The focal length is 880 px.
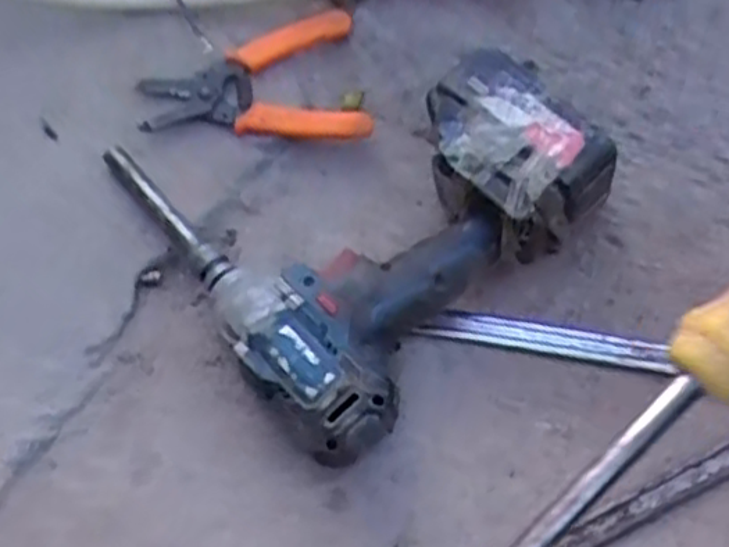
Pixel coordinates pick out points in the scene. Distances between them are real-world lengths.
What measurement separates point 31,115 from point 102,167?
0.070m

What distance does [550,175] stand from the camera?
48.8 centimetres

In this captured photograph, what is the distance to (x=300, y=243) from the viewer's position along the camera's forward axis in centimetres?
58.0

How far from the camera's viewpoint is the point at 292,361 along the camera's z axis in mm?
484

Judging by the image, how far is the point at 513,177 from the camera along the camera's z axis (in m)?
0.494

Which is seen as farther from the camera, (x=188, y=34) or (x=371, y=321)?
(x=188, y=34)

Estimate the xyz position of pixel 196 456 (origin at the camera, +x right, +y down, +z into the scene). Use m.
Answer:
(-0.099, 0.107, 0.524)

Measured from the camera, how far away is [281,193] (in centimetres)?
59.5

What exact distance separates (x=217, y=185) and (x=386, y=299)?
15.9cm

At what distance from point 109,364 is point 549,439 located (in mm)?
270

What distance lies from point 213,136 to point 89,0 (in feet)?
0.494

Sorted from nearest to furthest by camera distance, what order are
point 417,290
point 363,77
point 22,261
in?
point 417,290 → point 22,261 → point 363,77

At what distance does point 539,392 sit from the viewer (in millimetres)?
523

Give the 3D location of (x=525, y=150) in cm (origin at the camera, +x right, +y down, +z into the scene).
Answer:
(9.1, -7.0, 49.8)

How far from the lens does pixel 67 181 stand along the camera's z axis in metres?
0.586

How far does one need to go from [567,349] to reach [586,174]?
0.358 feet

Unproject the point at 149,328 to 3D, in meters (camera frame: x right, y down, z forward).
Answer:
(-0.135, 0.034, 0.560)

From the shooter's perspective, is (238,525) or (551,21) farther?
(551,21)

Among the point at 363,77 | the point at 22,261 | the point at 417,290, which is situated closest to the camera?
the point at 417,290

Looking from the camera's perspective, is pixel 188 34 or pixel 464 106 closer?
pixel 464 106

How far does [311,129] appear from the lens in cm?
59.3

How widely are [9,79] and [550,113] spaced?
373 millimetres

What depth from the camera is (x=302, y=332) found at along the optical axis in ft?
1.609
